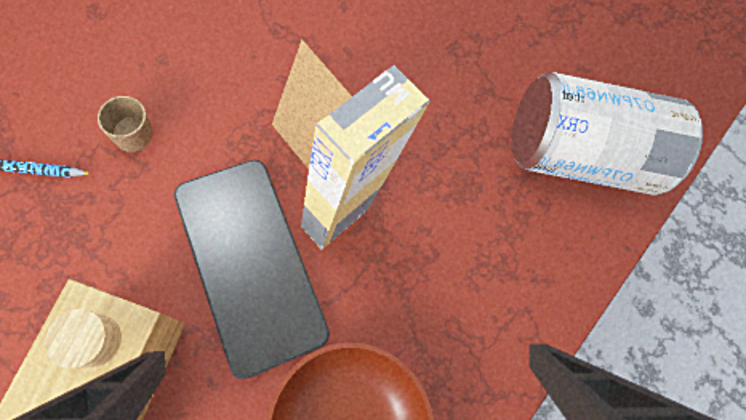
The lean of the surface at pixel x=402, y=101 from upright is 90°.
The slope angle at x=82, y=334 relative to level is 0°.
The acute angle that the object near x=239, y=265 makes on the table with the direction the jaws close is 69°.
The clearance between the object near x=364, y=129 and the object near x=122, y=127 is 13.0 cm.
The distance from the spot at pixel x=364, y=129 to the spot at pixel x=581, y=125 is 20.5 cm.
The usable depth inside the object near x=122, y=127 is 2.7 cm.
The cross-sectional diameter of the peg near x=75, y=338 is 2.6 cm.
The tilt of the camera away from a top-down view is 19°.
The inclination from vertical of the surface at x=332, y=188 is 0°.
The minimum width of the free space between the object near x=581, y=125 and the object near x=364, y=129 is 11.8 cm.
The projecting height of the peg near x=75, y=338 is 2.7 cm.
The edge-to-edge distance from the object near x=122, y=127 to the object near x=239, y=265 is 4.2 cm.
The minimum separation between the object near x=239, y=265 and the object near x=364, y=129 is 0.9 cm.
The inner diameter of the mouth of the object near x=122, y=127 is 3.0 cm.
